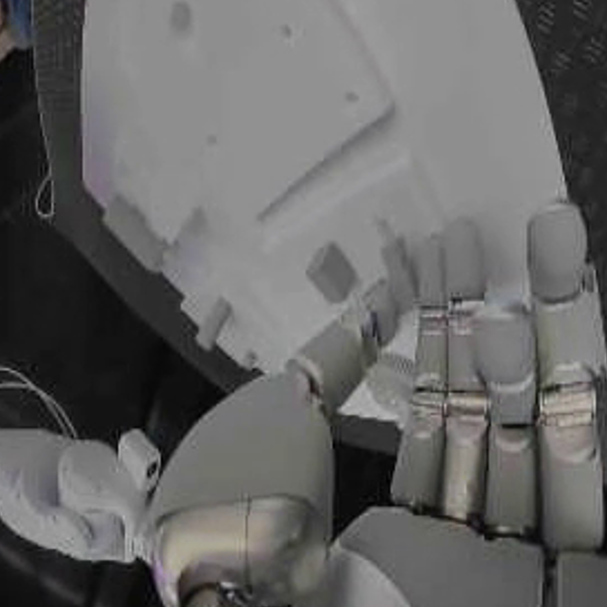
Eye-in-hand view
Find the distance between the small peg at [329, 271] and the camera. 14.8 centimetres
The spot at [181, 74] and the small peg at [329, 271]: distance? 10.8 centimetres
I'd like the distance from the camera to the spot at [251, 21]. 9.8 centimetres
